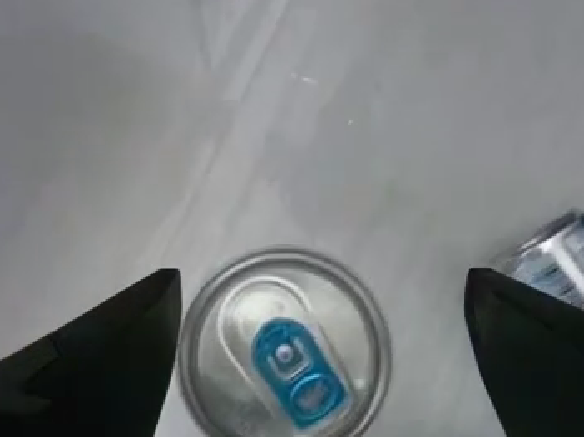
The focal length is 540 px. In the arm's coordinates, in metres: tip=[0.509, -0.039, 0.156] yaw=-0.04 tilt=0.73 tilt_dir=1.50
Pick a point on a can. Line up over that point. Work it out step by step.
Can: pixel (285, 341)
Spot straight below the gripper: (308, 310)
Error right in the image ≈ -0.006 m
Error up in the image ≈ -0.008 m
Image right, in the arm's axes = (cos(yaw), sin(yaw)) = (cos(-0.04), sin(-0.04)) = (0.999, -0.040)
Image up, in the arm's axes = (-sin(yaw), cos(yaw)) = (0.040, 0.999)
Move = error right · image right + error up · image up = -0.006 · (0.999, -0.040) + (-0.008) · (0.040, 0.999) = (-0.006, -0.008) m
Target = tip + move = (0.509, -0.039) + (-0.006, -0.008) = (0.503, -0.047) m
Length of the move = √((-0.006)² + (-0.008)²) = 0.010 m
Lined up already (within 0.02 m)? 0.010 < 0.02, so yes
